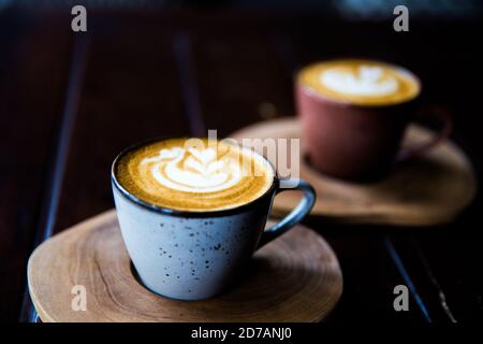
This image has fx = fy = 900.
the round wooden coaster near (125, 299) distance from viewpoint: 0.502 m
width (the cappuccino in cup near (196, 212)): 0.089 m
grip width for the white speckled ceramic cup near (198, 239): 0.091 m
the red ceramic cup near (359, 133) breadth: 0.087 m
max dimension of the cup rim near (186, 212): 0.084 m
the round wooden coaster near (125, 299) length: 0.181 m
the cup rim near (186, 212) range from camera: 0.470 m
